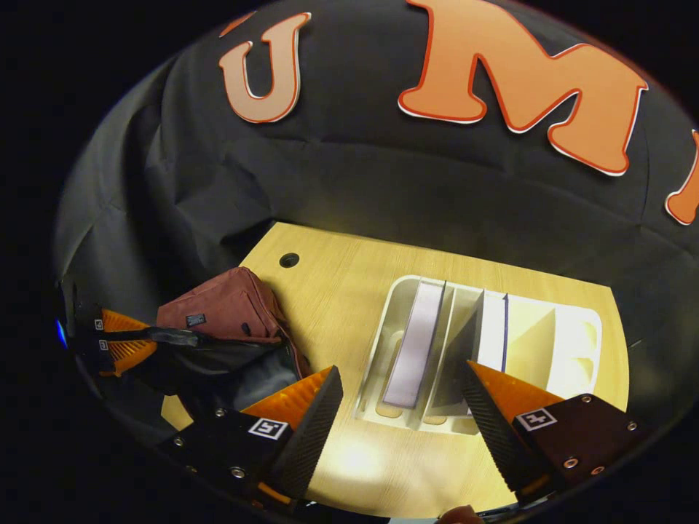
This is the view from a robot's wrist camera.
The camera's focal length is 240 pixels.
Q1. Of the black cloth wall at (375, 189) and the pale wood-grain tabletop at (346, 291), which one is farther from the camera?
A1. The pale wood-grain tabletop

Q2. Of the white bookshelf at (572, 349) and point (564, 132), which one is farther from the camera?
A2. The white bookshelf at (572, 349)

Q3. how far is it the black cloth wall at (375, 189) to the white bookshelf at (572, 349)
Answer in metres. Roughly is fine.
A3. 0.48 metres

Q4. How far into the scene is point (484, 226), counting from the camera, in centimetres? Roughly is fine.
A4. 41 centimetres

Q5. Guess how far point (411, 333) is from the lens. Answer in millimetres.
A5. 207 millimetres

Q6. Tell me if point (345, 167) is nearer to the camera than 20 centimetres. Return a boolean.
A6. False

